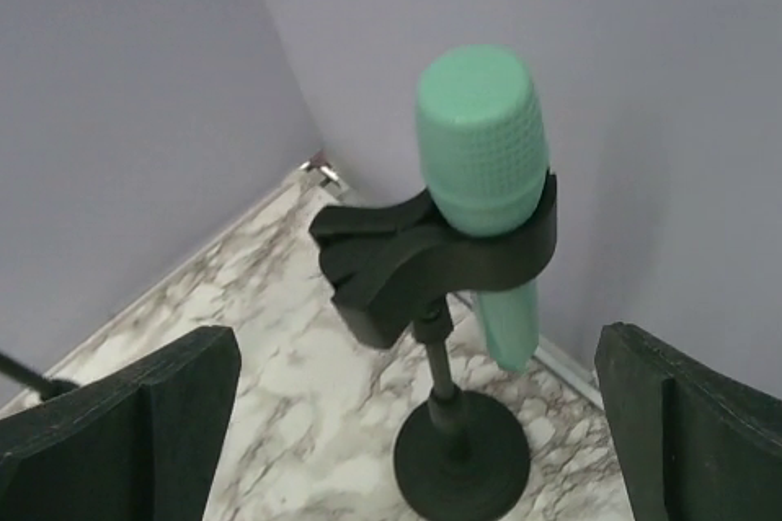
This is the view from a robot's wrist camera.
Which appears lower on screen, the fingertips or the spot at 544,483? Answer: In the image, the spot at 544,483 appears lower than the fingertips.
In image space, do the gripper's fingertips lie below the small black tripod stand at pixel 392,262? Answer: Yes.
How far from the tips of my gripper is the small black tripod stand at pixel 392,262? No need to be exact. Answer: Approximately 9 centimeters.
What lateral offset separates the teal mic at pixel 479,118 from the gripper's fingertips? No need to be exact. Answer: 2 centimeters to the right to line up with the teal mic at pixel 479,118.
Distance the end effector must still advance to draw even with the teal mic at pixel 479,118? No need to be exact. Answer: 8 centimeters in the pointing direction.
